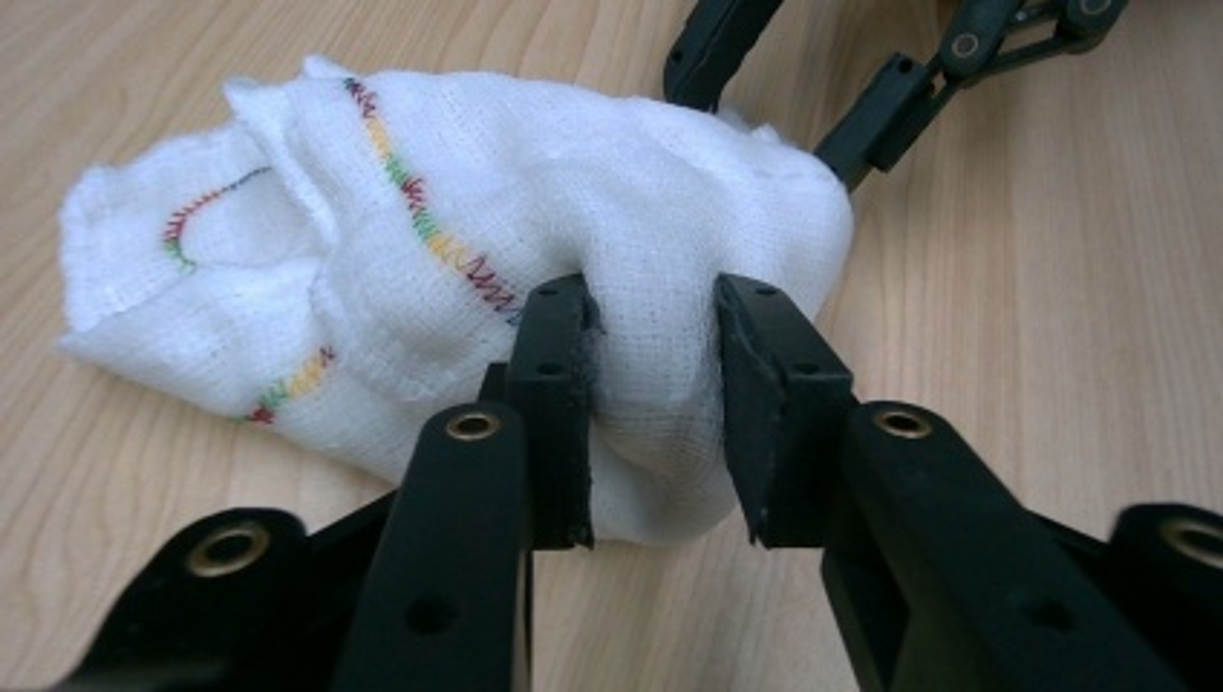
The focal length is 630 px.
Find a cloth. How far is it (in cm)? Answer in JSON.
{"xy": [434, 217], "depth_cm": 11.6}
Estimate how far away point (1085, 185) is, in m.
0.178
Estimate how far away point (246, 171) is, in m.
0.167
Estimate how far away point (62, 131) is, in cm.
19.0
